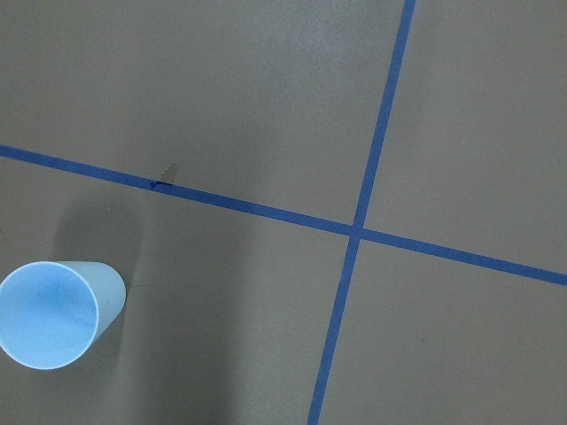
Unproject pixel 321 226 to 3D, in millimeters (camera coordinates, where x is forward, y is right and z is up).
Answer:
(376, 34, -14)

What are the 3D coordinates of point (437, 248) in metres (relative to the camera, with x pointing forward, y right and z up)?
(0.378, 0.142, -0.035)

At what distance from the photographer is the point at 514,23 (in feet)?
1.249

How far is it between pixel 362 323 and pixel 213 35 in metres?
0.298

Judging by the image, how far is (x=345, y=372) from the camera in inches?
14.82

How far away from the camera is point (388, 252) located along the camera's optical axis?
0.377m

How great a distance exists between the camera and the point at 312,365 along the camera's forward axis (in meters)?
0.375

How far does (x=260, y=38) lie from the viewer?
1.232 feet

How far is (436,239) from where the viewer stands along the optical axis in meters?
0.378

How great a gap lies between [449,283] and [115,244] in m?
0.309

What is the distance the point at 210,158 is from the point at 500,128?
270 millimetres

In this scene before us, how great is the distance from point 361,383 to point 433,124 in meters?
0.249

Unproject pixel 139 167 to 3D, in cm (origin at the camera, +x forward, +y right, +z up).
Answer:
(37.2, -13.1, 3.9)

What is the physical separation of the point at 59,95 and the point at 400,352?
39.1cm

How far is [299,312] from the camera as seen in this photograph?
1.231 feet

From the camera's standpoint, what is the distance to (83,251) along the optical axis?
1.218ft

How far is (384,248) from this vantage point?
377 mm

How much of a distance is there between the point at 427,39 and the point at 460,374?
1.025 ft
